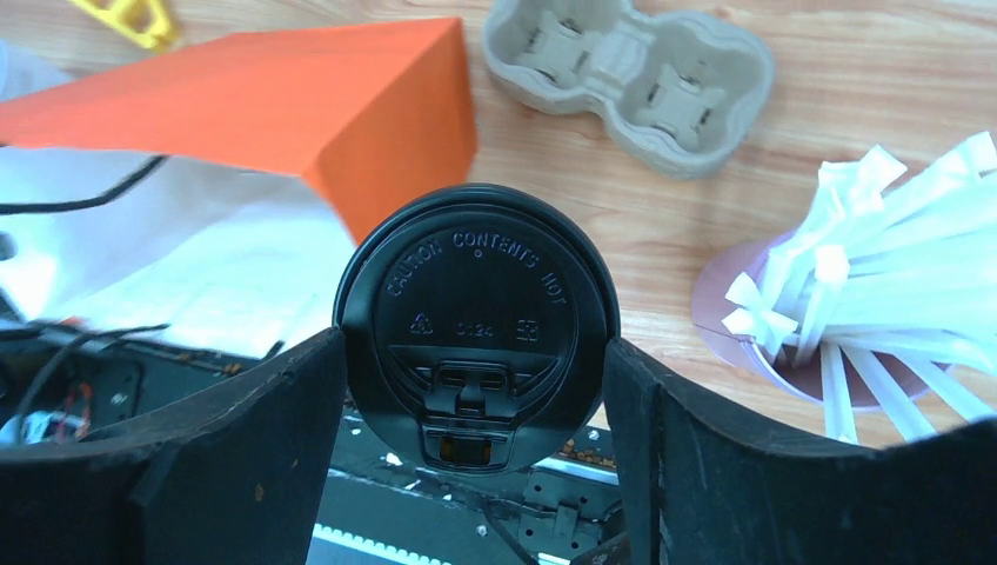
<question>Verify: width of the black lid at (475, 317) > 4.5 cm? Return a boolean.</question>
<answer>True</answer>
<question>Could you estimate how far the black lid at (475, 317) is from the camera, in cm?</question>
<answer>14.2 cm</answer>
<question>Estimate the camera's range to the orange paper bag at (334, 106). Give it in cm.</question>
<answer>25.5 cm</answer>
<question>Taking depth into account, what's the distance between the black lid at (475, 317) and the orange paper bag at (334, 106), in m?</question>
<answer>0.168 m</answer>
